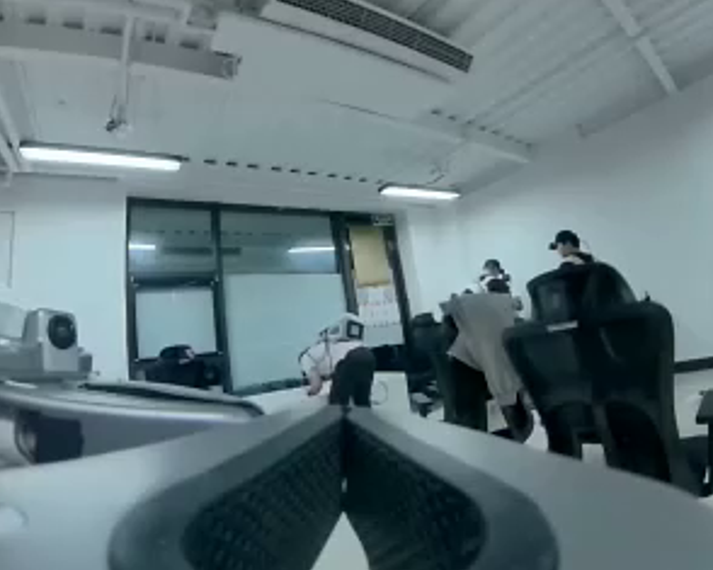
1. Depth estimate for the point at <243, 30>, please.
1.49 m
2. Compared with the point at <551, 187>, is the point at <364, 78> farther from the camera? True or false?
False
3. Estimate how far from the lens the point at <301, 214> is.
4.44 m
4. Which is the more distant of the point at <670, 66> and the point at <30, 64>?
The point at <670, 66>
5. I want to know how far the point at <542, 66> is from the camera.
2.52 m
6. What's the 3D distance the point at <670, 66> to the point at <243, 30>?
3.84 m
